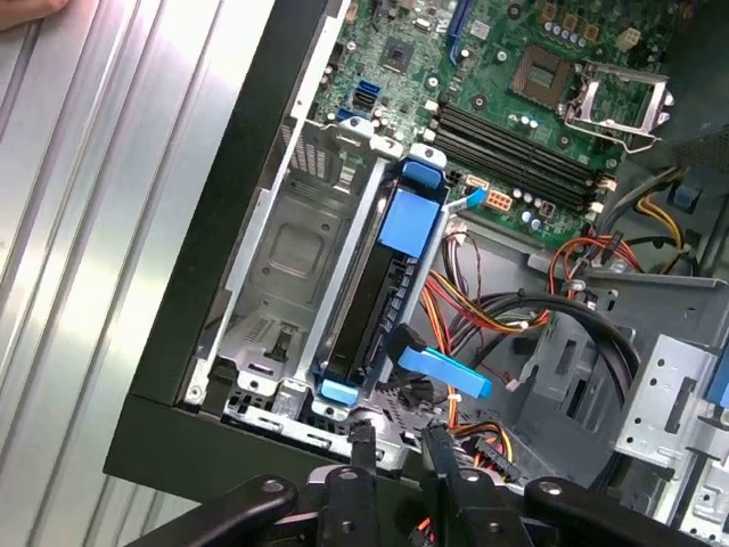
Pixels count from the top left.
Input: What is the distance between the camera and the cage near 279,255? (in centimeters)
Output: 35.3 cm
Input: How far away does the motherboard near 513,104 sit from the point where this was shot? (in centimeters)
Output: 34.9 cm
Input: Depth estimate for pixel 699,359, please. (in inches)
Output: 8.6 in
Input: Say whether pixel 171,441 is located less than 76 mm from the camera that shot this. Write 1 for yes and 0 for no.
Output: 0
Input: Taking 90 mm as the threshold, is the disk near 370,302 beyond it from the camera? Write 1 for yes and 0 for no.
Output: 1
